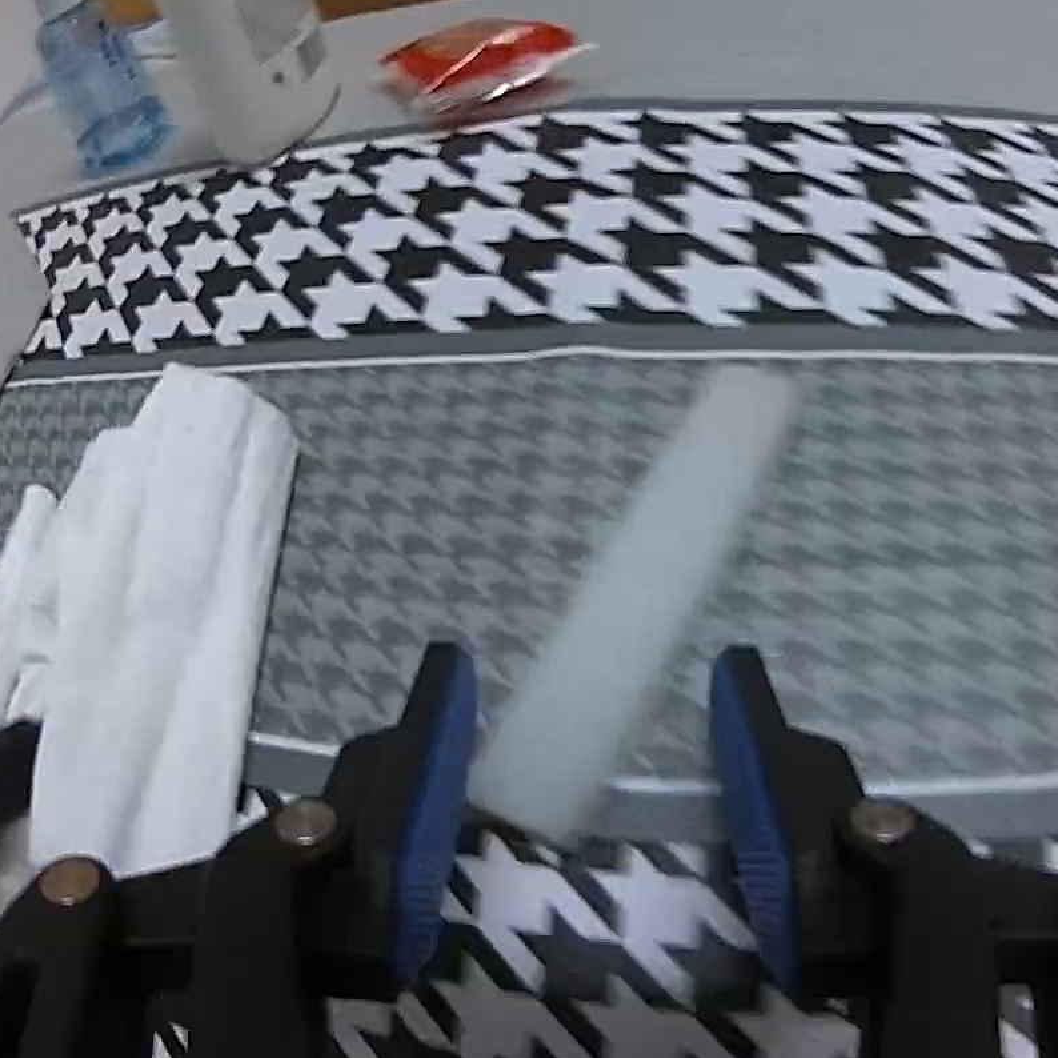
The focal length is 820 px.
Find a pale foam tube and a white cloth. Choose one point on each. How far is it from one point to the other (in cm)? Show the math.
Pale foam tube: at (570, 718), depth ≈ 13.6 cm
White cloth: at (119, 629), depth ≈ 14.1 cm
Gap in the image plane ≈ 9.1 cm
Depth gap = 14.1 − 13.6 = 0.5 cm
Straight-line distance = √(gap in the image plane² + depth gap²) = √(9.1² + 0.5²) = 9.1 cm
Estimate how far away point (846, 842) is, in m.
0.07
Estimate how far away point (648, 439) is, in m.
0.18
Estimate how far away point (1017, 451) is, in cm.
16.5
